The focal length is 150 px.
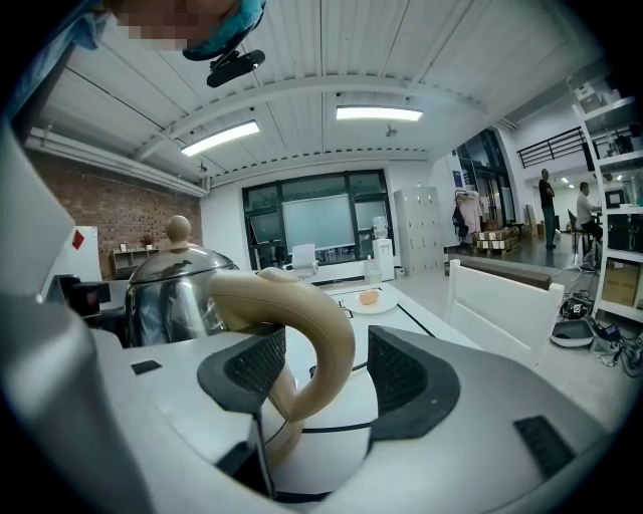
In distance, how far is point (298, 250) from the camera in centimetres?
280.6

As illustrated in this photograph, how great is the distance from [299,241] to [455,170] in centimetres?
474.5

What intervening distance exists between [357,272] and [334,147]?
280.7cm

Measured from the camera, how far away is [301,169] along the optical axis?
3182mm

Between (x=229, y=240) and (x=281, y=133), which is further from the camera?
(x=229, y=240)

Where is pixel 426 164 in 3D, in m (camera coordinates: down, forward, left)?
(-2.228, 3.139, -2.659)

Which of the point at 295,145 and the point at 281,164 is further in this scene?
the point at 281,164

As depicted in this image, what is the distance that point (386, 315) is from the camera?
324 millimetres

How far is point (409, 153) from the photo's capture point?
3043 millimetres

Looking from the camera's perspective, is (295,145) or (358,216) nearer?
(295,145)

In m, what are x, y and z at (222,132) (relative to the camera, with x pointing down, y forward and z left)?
(-1.493, 1.396, 1.271)

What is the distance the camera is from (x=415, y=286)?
2289mm

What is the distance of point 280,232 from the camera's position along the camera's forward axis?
354.8 cm

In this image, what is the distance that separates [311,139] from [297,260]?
7.605 feet

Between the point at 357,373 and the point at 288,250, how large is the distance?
11.496ft

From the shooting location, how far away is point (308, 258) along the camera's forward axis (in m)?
2.667

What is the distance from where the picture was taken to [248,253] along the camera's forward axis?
344.8 centimetres
